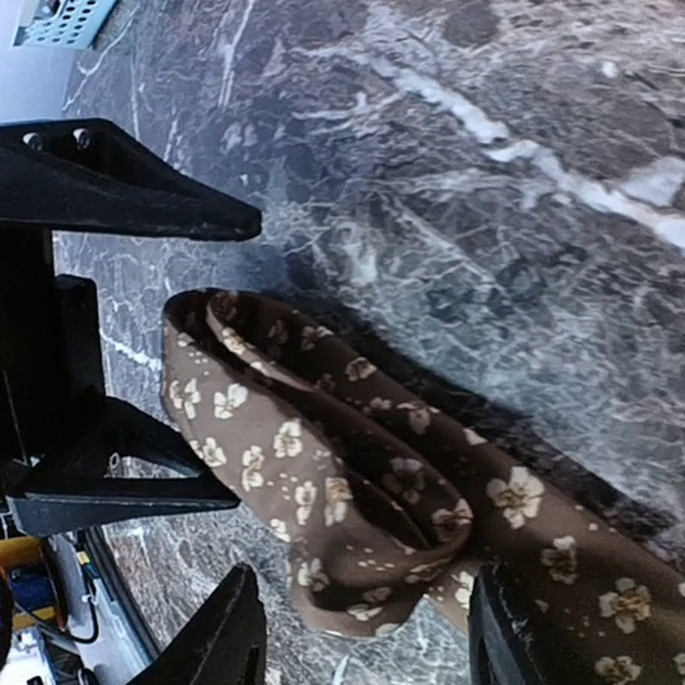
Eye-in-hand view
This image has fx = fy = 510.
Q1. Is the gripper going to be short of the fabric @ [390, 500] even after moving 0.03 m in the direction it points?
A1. No

